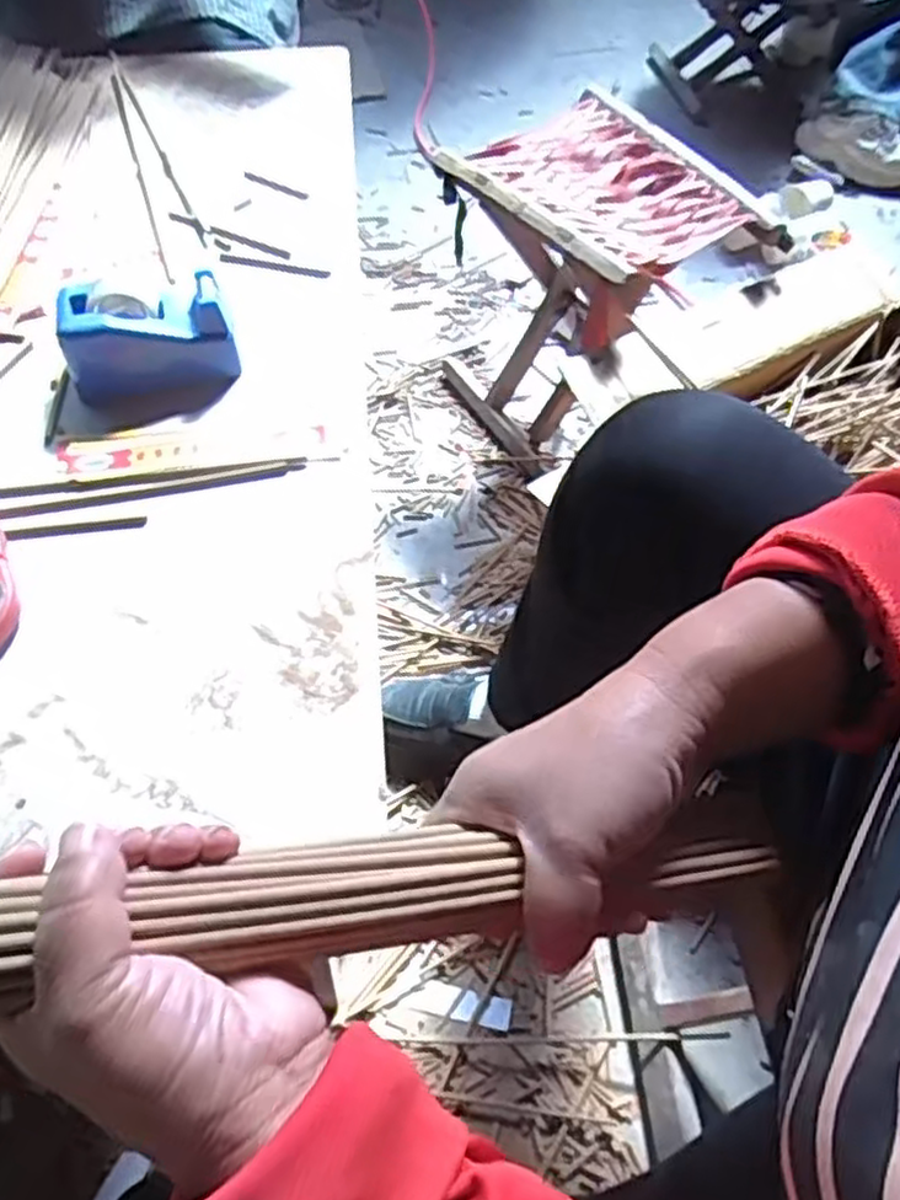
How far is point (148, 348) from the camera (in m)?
0.50
